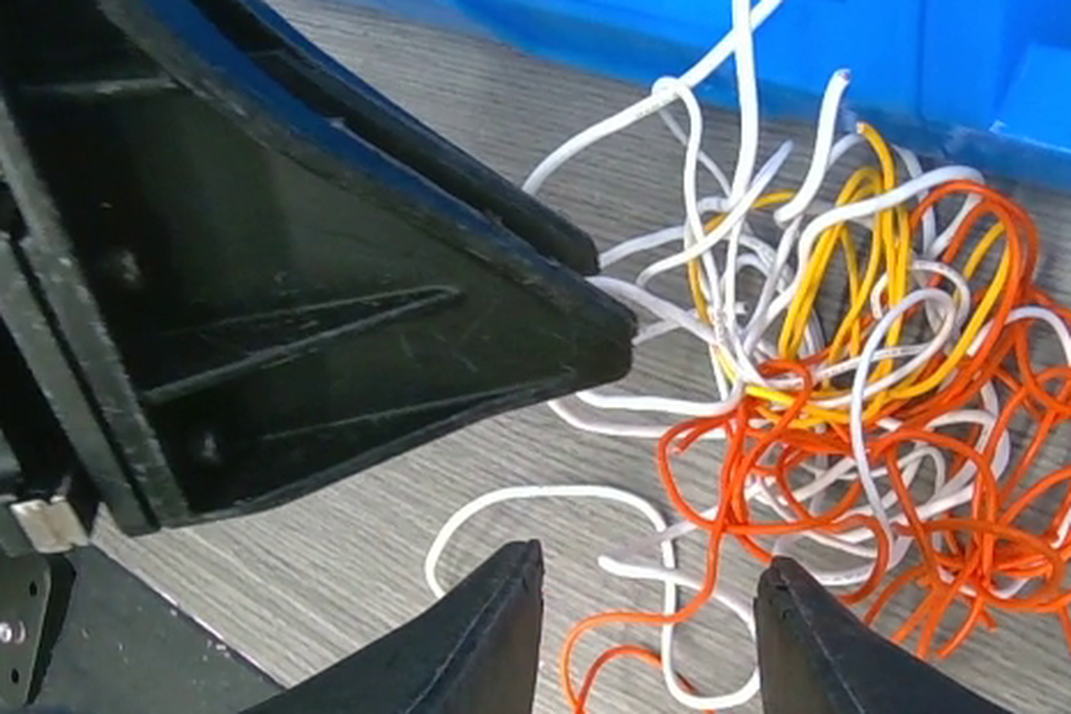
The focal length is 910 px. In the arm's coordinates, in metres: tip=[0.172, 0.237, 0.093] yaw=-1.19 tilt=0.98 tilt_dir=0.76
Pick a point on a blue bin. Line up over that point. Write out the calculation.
Blue bin: at (1051, 63)
Going straight down, the gripper lands at: (810, 542)
Error right in the image ≈ 0.060 m
Error up in the image ≈ 0.080 m
Image right, in the arm's axes = (cos(yaw), sin(yaw)) = (cos(-1.19), sin(-1.19)) = (0.372, -0.928)
Image up, in the arm's axes = (-sin(yaw), cos(yaw)) = (0.928, 0.372)
Move = error right × image right + error up × image up = 0.060 × (0.372, -0.928) + 0.080 × (0.928, 0.372) = (0.097, -0.026) m
New position = tip + move = (0.172, 0.237) + (0.097, -0.026) = (0.269, 0.211) m
Length of the move = √(0.097² + (-0.026)²) = 0.100 m
Lined up before moving (within 0.02 m)? 0.100 ≥ 0.02, so no
